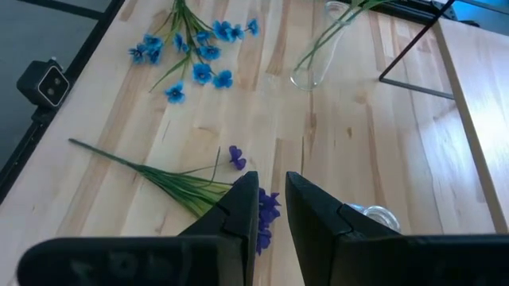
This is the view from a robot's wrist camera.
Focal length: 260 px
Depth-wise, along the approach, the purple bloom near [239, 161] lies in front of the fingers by 0.244 m.
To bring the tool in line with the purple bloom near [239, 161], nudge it left.
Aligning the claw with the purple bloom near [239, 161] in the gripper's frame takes 0.030 m left and 0.103 m down.
